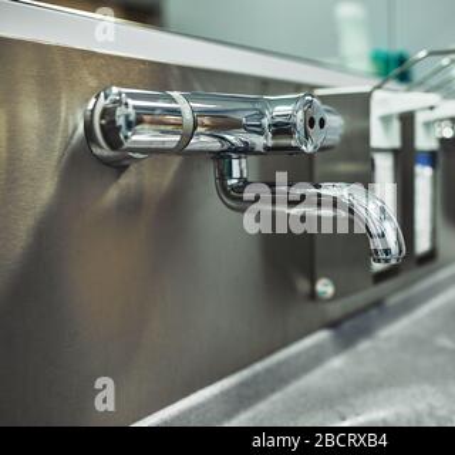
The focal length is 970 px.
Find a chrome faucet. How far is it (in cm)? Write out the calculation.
Location: (231, 147)
Opposite edges: (94, 98), (401, 232)
Span in the image = sqrt((401 - 94)^2 + (232 - 98)^2) = 335 px
Physical span: about 25.5 cm
Distance from the camera = focal length * physical span / span in the image = 970 * 25.5 / 335 = 73.8 cm
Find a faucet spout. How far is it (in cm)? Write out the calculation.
Location: (314, 205)
Opposite edges: (216, 174), (401, 232)
Span in the image = sqrt((401 - 216)^2 + (232 - 174)^2) = 194 px
Physical span: about 14.8 cm
Distance from the camera = focal length * physical span / span in the image = 970 * 14.8 / 194 = 74.0 cm
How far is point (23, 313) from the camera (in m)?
0.755
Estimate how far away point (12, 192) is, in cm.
74.2
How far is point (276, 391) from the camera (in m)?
1.047
